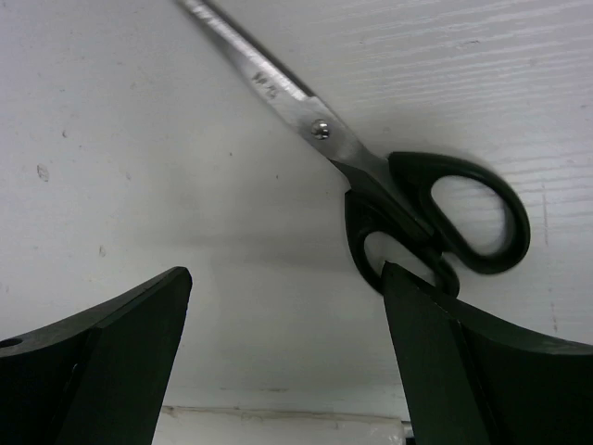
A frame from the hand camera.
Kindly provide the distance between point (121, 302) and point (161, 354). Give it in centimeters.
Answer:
2.7cm
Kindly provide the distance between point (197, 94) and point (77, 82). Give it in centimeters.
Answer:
5.4cm
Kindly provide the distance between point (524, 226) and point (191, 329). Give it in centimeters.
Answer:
16.5cm
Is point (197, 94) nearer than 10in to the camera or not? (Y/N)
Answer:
Y
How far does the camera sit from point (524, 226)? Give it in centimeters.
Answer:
13.1cm
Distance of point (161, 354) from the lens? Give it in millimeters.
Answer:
118mm
